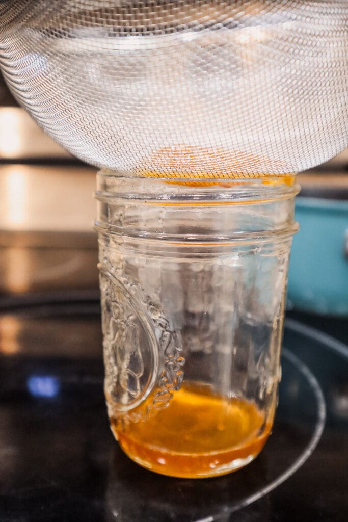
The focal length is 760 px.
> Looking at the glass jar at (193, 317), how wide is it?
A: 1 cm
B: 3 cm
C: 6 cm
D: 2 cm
C
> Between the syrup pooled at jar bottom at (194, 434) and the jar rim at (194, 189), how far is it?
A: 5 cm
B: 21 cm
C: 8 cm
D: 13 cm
C
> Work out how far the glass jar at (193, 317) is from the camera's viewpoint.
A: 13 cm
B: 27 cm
B
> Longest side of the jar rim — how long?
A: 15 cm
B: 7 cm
B
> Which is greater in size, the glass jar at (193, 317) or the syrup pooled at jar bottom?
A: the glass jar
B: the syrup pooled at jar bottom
A
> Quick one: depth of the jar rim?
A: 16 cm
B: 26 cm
B
